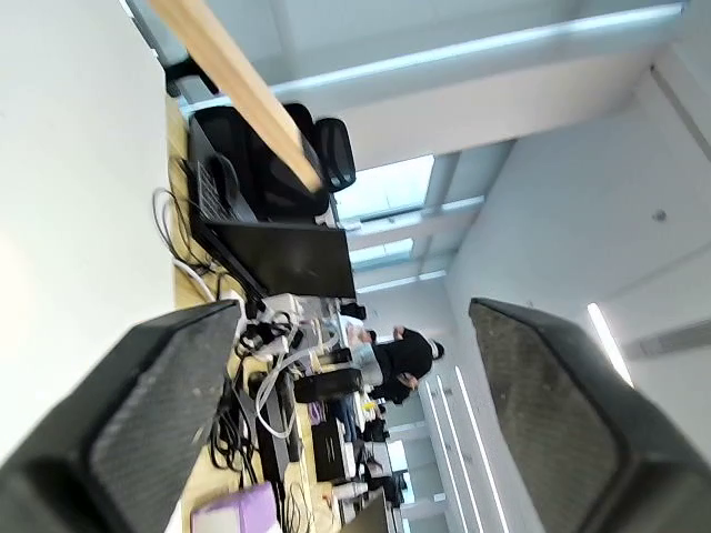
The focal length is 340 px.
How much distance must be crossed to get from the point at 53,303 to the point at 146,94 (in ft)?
1.221

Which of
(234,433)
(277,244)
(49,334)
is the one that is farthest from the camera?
(277,244)

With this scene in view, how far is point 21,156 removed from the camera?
265mm

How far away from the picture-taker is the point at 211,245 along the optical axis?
59.1cm

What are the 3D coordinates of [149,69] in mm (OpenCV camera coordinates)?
(-315, -334, 516)

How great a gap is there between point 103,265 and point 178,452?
33.8 centimetres

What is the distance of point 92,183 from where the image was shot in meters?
0.341

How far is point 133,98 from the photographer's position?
454mm

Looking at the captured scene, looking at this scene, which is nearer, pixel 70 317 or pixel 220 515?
pixel 70 317

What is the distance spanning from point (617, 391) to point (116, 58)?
1.968ft

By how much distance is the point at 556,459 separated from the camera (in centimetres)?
6.3

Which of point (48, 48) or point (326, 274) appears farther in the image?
point (326, 274)

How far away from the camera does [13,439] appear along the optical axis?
21.5cm

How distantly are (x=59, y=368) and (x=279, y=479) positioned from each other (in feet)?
1.679

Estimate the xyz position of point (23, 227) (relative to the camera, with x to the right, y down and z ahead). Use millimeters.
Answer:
(-254, -46, 256)

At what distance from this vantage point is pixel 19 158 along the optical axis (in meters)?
0.263

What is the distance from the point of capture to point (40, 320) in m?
0.254

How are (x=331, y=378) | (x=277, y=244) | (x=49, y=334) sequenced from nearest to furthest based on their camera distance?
(x=49, y=334)
(x=277, y=244)
(x=331, y=378)

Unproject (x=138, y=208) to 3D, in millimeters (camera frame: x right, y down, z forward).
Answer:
(-262, -96, 409)

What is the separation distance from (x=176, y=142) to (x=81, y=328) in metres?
0.397

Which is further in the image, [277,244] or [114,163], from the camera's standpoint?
[277,244]

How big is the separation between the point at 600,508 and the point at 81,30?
56.8 centimetres

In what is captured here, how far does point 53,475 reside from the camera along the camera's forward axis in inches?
1.84
